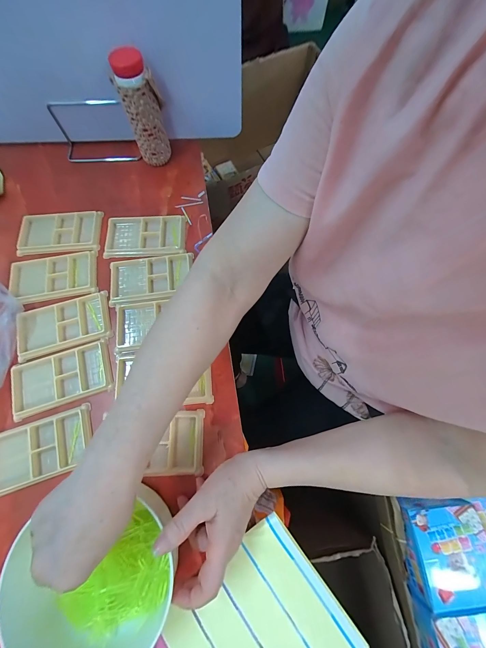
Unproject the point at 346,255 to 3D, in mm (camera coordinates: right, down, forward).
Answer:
(97, -65, 247)

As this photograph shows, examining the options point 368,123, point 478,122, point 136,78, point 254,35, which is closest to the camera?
point 478,122

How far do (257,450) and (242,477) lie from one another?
0.122ft

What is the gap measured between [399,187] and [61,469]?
18.40 inches

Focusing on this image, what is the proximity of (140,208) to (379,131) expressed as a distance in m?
0.430

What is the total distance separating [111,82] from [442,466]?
68.0 centimetres

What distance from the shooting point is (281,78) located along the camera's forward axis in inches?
35.47

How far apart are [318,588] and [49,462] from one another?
1.198 ft

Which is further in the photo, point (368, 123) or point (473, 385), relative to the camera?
point (473, 385)

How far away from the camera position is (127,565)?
0.294 m

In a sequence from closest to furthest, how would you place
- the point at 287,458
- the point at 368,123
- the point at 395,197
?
the point at 368,123 < the point at 395,197 < the point at 287,458

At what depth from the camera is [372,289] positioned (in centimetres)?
23.8

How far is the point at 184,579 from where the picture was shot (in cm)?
29.6

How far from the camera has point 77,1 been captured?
0.252 m

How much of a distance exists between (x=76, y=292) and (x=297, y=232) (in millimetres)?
365

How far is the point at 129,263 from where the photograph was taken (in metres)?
0.442

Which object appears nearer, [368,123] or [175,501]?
[368,123]

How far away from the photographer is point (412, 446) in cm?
27.2

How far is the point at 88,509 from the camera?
218 millimetres

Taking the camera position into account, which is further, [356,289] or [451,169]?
[356,289]

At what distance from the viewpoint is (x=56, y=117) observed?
0.501m

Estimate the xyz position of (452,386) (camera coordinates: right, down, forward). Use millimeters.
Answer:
(176, 53, 220)

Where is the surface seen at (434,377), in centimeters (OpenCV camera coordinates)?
(16.7, 4.7, 22.9)
